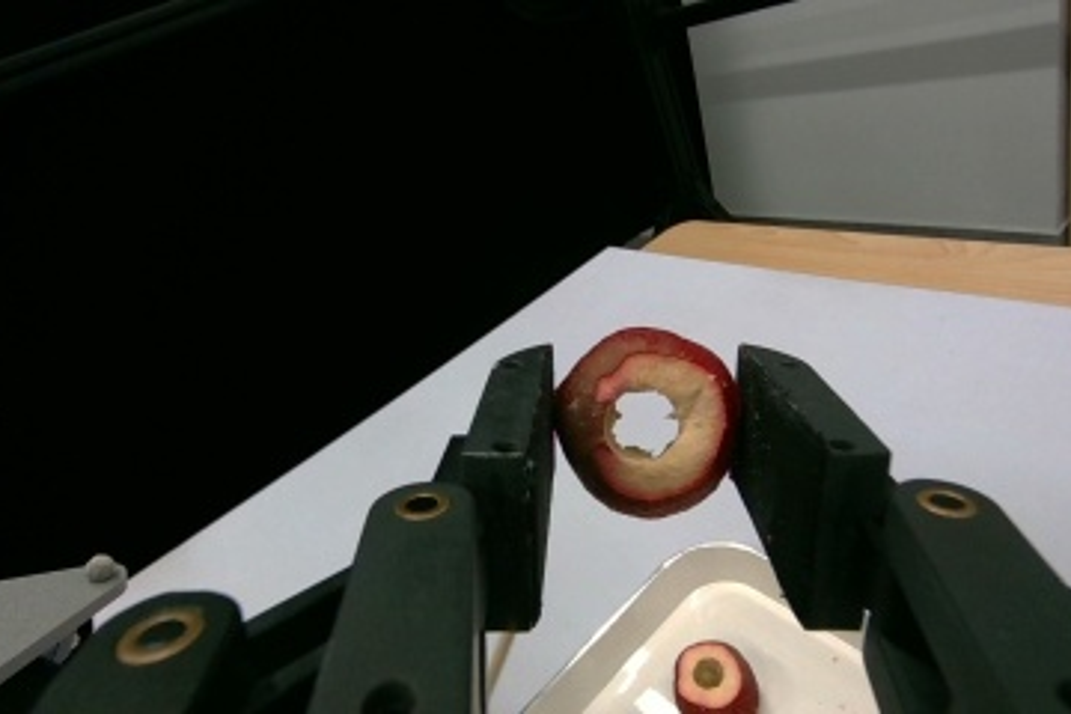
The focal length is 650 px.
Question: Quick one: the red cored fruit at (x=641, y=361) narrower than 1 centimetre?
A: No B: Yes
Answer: A

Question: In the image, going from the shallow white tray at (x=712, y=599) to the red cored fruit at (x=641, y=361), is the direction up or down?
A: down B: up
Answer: B

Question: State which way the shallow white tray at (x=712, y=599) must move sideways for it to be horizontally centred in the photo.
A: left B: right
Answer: A

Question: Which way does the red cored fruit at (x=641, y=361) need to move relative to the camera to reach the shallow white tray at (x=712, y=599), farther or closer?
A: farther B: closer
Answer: A

